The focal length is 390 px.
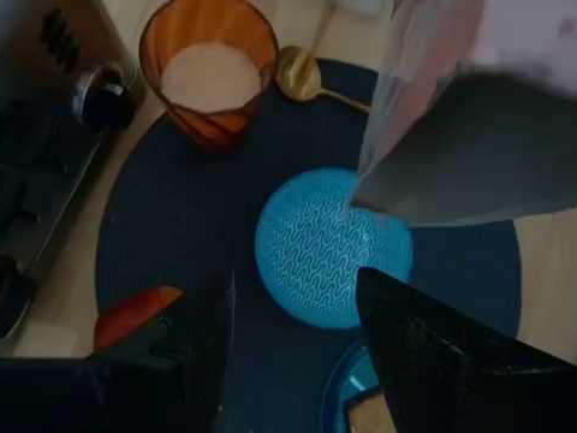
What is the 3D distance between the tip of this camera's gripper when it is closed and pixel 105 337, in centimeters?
18.4

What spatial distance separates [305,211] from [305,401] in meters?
0.160

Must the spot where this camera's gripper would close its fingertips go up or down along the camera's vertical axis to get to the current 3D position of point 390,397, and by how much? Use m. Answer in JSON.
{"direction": "down", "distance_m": 0.020}

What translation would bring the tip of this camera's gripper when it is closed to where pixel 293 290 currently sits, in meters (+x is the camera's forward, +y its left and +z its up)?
(0.173, 0.000, -0.033)

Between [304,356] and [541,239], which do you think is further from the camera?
[541,239]

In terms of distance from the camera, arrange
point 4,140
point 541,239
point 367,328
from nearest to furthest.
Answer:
point 367,328 → point 4,140 → point 541,239

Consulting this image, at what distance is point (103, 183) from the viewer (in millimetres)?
330

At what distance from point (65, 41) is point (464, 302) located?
14.54 inches

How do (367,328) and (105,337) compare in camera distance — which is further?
(105,337)

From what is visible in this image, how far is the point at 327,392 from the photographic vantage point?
32.6 centimetres

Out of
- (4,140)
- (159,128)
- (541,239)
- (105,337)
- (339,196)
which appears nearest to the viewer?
(4,140)

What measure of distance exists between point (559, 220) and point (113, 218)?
1.391ft

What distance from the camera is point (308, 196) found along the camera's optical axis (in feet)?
0.982

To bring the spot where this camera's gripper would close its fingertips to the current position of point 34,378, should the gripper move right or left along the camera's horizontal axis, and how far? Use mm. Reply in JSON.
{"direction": "left", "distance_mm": 26}

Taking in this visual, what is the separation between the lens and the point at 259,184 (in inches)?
13.88

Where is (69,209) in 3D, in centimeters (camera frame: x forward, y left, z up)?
(31.6, 18.5, 0.6)

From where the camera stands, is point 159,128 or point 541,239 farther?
point 541,239

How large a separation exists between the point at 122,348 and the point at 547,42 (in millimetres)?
89

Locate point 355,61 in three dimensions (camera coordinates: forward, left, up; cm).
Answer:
(39.7, -6.7, 15.6)

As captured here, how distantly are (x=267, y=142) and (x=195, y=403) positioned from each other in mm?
311

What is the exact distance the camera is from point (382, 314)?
9.0 centimetres

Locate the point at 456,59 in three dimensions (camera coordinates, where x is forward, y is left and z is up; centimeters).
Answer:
(7.4, -3.1, 2.9)

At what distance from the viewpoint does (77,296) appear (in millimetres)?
309

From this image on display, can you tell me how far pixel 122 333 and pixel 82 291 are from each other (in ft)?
0.331

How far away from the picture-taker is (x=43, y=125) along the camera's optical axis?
0.662 feet

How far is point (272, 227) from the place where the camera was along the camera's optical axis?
29.0 centimetres

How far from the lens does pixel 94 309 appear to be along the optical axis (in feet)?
1.017
